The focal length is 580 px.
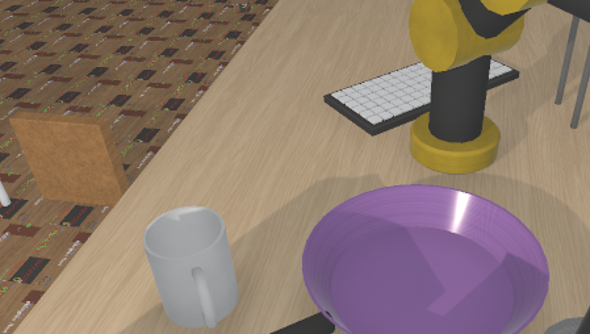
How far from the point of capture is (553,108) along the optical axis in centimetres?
85.9

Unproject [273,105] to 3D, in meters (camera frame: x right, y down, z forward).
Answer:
(-0.033, -0.096, 0.933)

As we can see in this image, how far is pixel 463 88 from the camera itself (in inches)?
27.45

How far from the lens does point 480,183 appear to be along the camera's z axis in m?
0.724

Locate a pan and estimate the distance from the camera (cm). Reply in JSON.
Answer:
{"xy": [398, 286], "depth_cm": 58.9}

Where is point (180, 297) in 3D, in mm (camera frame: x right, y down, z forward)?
(-107, 123, 551)

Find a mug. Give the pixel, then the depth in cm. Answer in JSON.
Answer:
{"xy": [192, 270], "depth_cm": 52.9}

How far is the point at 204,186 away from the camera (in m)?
0.770

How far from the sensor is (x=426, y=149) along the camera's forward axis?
29.22 inches

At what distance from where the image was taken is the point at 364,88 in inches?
36.38

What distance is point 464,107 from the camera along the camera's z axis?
0.711m

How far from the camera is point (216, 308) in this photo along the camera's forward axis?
569mm

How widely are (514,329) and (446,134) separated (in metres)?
0.309
